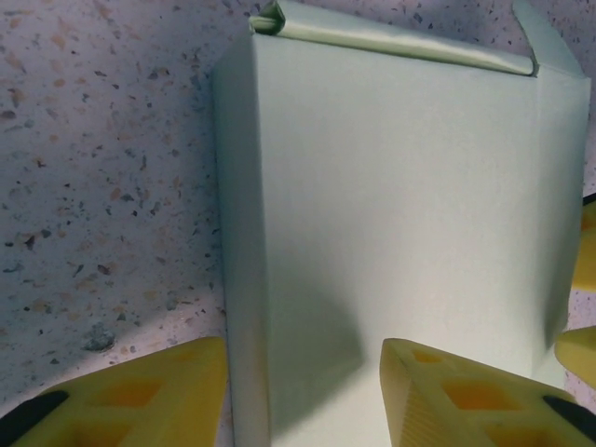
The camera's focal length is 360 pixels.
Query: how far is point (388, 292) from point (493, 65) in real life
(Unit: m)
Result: 0.079
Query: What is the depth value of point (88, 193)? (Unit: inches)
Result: 3.9
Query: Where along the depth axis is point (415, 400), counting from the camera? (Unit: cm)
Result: 6.6
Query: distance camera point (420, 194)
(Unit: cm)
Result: 10.4
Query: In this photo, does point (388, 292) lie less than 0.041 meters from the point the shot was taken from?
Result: no
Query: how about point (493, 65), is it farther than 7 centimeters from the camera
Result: yes
